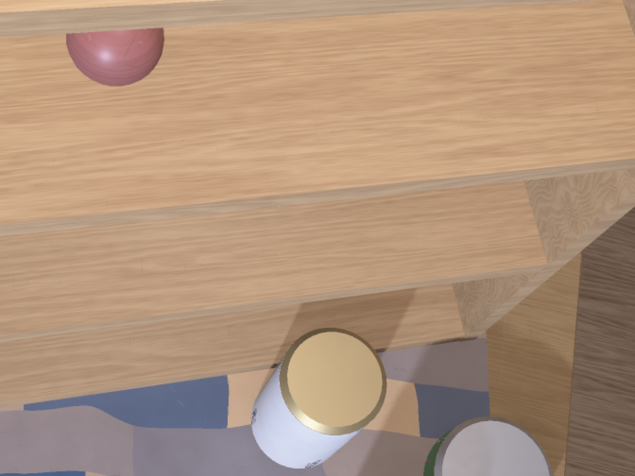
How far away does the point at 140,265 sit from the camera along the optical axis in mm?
595

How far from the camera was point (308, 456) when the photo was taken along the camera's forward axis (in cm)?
69.2

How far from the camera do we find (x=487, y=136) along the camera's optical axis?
1.619ft

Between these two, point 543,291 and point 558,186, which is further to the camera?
point 543,291

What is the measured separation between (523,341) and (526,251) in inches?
6.95

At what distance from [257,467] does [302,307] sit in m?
0.117

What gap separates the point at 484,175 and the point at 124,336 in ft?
1.104

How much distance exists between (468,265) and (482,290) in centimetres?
11.4

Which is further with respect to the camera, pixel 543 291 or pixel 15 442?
pixel 543 291

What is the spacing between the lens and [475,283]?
0.756 meters

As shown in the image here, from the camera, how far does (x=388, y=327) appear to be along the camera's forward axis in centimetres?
77.6

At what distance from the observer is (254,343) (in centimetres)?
75.1

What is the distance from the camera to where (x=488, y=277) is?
64.8cm

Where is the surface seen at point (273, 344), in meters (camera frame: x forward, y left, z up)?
(0.753, 0.031, -0.075)

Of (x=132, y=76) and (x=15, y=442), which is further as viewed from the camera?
(x=15, y=442)

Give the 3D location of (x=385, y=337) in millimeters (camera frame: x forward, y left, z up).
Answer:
(772, -49, -72)

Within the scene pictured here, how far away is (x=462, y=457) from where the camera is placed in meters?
0.727
